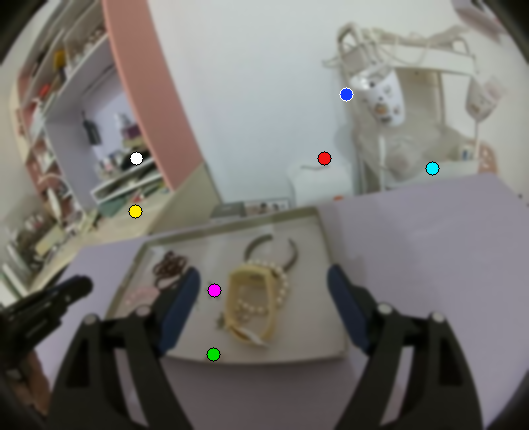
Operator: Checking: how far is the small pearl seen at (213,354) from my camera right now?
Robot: 158 millimeters
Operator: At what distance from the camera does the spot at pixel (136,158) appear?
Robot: 556 millimeters
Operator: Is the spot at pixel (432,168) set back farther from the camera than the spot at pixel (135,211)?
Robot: nope
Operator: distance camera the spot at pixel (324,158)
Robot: 713 millimeters
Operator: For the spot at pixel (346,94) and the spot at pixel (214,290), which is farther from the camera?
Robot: the spot at pixel (346,94)
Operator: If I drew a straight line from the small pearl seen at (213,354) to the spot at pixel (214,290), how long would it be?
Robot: 84 millimeters
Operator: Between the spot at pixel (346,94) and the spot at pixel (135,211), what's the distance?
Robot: 802 millimeters
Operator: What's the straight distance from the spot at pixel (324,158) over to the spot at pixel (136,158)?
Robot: 662 millimeters
